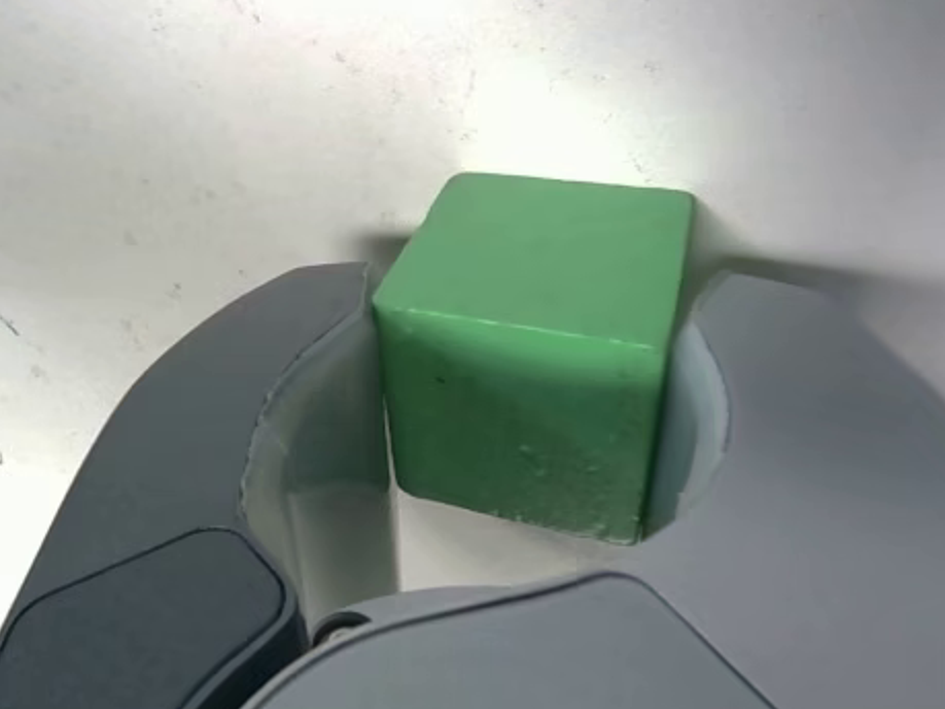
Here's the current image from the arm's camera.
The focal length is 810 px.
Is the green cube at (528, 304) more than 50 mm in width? No
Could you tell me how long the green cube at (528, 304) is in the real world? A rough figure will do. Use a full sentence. Physically, the green cube at (528, 304) is about 53 mm in length.
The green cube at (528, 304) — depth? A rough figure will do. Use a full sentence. Looking through the camera, the green cube at (528, 304) is about 104 mm away.
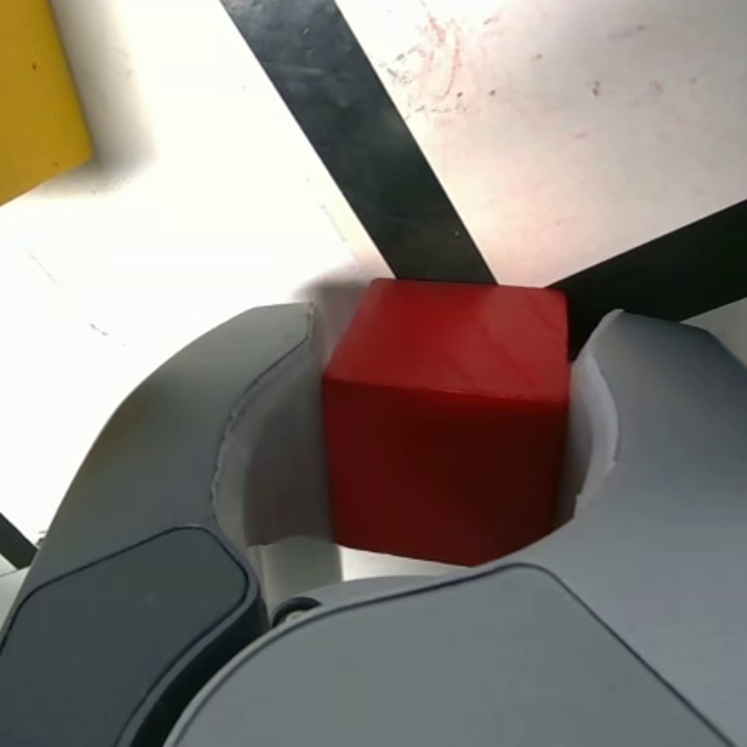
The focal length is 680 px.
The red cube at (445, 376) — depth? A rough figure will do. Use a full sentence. Looking through the camera, the red cube at (445, 376) is about 110 mm away.
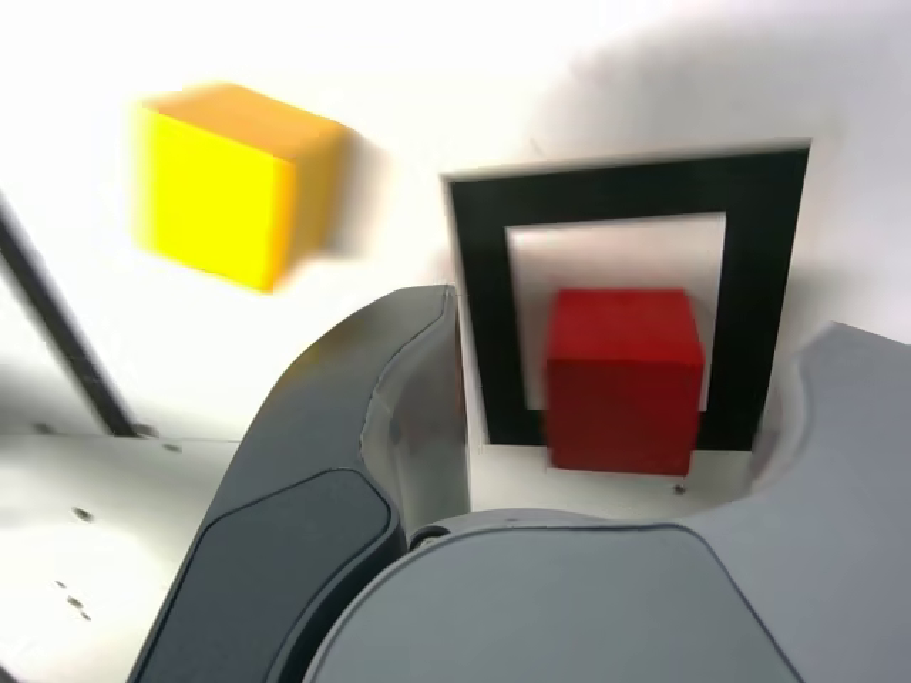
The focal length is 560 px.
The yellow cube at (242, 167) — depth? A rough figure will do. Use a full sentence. Looking through the camera, the yellow cube at (242, 167) is about 133 mm away.
